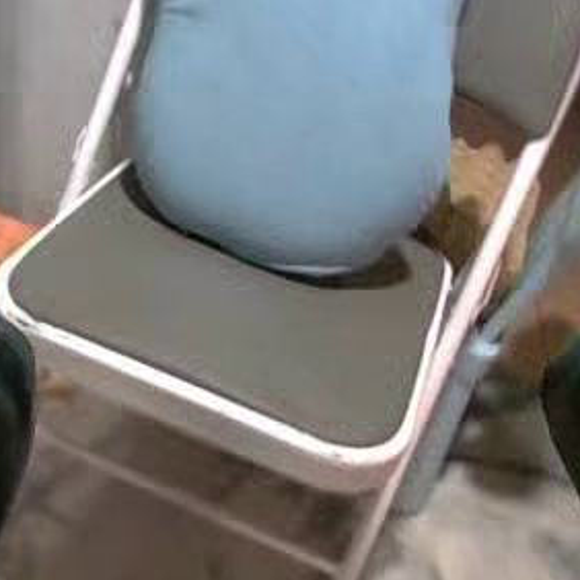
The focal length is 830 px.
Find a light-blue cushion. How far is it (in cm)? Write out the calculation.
Position in the image: (291, 107)
Edges: (155, 25), (451, 56)
Span in pixels = sqrt((451 - 155)^2 + (56 - 25)^2) = 298 px
Real span: about 27.5 cm
Distance from the camera = focal length * real span / span in pixels = 830 * 27.5 / 298 = 76.6 cm
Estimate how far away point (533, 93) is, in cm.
77.6
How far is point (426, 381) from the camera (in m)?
0.746
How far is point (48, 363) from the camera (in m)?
0.703
